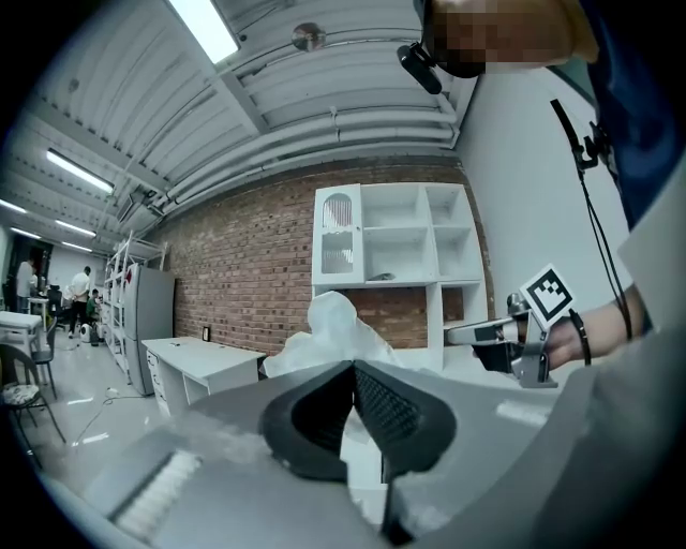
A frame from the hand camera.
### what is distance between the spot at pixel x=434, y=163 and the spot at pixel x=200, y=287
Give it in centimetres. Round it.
265

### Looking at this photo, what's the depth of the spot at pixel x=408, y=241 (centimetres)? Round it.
103

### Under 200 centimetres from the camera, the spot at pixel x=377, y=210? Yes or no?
Yes.

